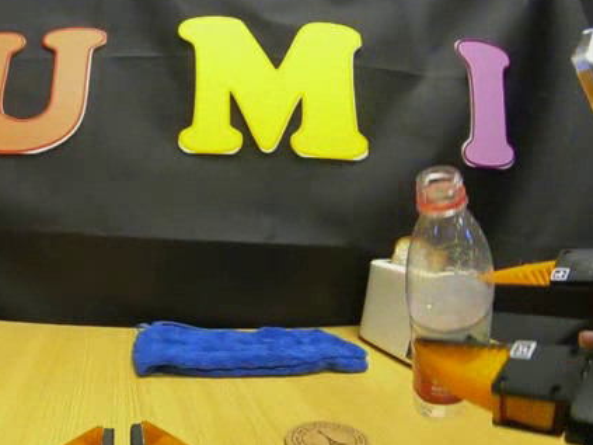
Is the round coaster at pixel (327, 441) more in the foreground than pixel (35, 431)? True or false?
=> False
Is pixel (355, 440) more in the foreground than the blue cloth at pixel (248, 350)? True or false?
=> True
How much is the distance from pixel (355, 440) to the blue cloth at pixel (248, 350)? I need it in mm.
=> Approximately 251 millimeters
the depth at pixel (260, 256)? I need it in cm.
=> Approximately 75.7 centimeters
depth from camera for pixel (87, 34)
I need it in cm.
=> Approximately 70.9 centimeters
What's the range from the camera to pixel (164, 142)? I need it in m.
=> Approximately 0.729 meters
